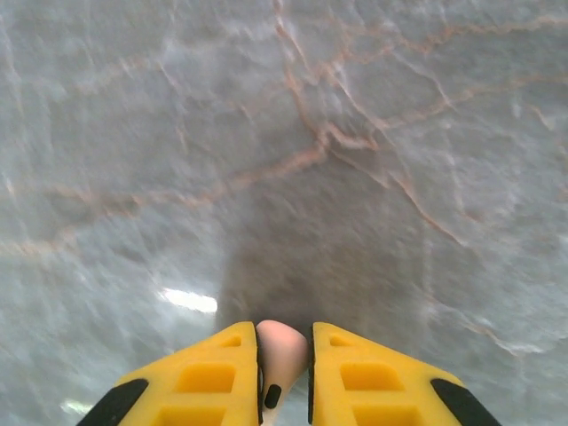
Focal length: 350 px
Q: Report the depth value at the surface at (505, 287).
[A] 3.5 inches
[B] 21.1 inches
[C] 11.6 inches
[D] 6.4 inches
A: A
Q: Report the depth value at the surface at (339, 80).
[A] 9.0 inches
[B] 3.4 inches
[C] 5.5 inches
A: B
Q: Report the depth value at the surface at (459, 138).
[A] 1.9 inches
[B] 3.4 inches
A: B
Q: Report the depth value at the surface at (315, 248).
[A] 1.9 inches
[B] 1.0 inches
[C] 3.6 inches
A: C
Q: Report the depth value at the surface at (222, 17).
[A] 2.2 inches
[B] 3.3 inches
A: B
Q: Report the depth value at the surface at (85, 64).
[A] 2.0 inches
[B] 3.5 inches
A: B
